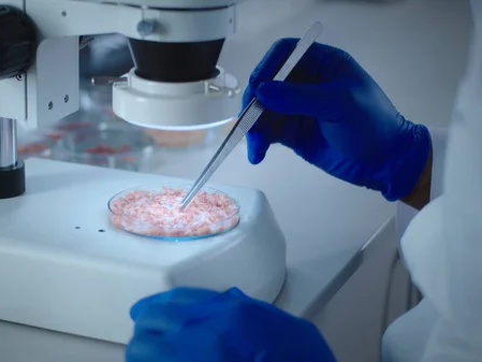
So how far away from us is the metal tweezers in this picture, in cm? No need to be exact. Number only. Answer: 89
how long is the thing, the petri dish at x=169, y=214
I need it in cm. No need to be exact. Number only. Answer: 9
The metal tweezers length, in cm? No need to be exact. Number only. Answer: 16
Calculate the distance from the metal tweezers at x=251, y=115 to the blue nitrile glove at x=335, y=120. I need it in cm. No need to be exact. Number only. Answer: 9
